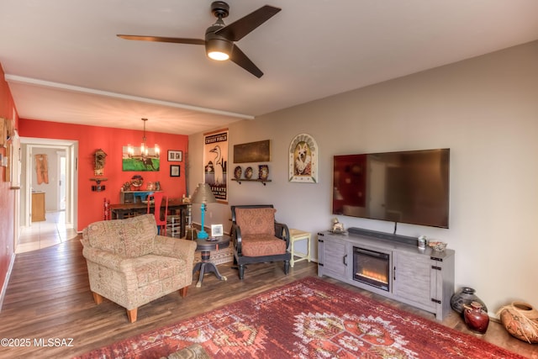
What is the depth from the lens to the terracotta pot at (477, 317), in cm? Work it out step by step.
Opposite edges: (475, 301), (476, 332)
Physical size across the view ≈ 28.7 cm
Size in pixels = √((476 - 475)² + (332 - 301)²) = 31 px
Focal length ≈ 270 px
Depth = focal length · physical size / size in pixels = 270 · 28.7 / 31 = 250.0 cm
